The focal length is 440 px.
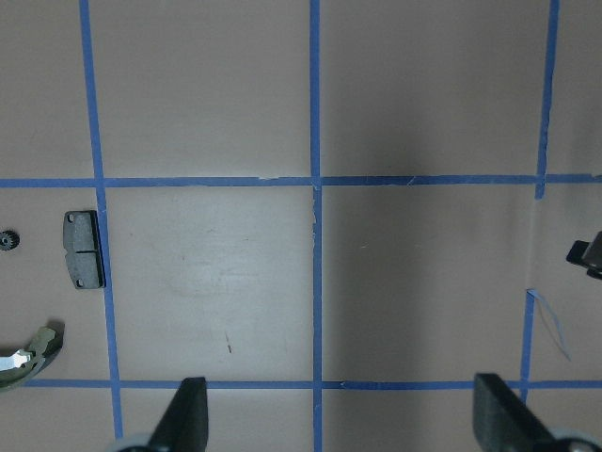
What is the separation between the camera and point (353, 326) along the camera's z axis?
0.503m

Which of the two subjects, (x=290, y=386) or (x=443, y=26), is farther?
(x=290, y=386)

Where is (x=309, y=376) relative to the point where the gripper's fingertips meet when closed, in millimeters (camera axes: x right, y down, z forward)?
(-5, 117, 353)

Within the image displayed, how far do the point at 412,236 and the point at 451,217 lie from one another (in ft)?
0.154

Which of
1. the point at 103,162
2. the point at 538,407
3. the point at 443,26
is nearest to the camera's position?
the point at 443,26

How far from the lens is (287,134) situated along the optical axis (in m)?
0.469

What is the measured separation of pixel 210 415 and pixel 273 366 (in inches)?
3.92

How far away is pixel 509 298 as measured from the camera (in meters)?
0.493

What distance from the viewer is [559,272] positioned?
48.7 centimetres

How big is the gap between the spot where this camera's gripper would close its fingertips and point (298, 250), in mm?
331

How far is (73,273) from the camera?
1.619ft

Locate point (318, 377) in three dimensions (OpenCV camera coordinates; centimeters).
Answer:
(1.7, 17.6, 51.3)

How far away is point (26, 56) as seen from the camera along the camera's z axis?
0.462 metres

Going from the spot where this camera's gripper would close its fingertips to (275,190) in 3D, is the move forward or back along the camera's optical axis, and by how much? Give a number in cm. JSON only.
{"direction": "forward", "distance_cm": 31.9}

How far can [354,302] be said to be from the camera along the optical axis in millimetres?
498

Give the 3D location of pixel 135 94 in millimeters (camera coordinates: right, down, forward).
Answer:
(-179, -142, 466)

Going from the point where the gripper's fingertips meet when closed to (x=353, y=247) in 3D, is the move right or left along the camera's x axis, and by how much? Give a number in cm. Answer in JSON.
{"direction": "right", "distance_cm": 4.3}

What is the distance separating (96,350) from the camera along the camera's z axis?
0.514m

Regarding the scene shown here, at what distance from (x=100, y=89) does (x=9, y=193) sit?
15.7cm

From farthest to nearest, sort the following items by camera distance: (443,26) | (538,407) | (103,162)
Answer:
(538,407) > (103,162) > (443,26)

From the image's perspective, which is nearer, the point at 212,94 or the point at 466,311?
the point at 212,94

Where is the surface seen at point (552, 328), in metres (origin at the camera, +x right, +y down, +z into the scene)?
(0.285, 0.115, 0.498)

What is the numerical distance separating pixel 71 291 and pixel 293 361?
0.879ft

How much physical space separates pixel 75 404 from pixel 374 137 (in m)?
0.473

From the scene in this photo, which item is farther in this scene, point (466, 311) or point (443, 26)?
point (466, 311)

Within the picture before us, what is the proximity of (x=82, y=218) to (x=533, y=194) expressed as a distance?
1.621ft

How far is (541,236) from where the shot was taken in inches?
18.94
